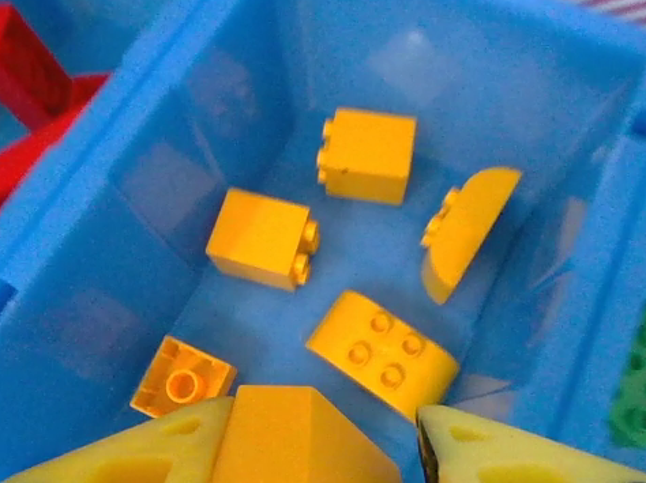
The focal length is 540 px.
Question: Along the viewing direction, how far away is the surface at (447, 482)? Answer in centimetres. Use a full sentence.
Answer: From the lens, the surface at (447, 482) is about 7.0 centimeters away.

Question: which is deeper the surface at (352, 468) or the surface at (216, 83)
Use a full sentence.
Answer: Between the surface at (352, 468) and the surface at (216, 83), the greater distance from the camera belongs to the surface at (216, 83).

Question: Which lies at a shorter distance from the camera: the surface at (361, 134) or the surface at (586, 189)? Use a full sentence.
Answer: The nearer to the camera, of the surface at (361, 134) and the surface at (586, 189), is the surface at (586, 189).

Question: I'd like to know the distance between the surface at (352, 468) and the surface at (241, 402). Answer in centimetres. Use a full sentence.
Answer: distance from the surface at (352, 468) to the surface at (241, 402) is roughly 2.1 centimeters

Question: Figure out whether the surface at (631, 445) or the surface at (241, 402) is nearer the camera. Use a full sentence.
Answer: When the surface at (241, 402) and the surface at (631, 445) are compared by distance to the camera, the closer is the surface at (241, 402).

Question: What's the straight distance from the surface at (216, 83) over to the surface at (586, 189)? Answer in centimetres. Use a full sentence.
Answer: Going straight from the surface at (216, 83) to the surface at (586, 189) covers 13.1 centimeters.

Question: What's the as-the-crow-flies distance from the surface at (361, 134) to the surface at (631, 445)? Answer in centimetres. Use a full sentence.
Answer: As the crow flies, the surface at (361, 134) to the surface at (631, 445) is 17.4 centimeters.

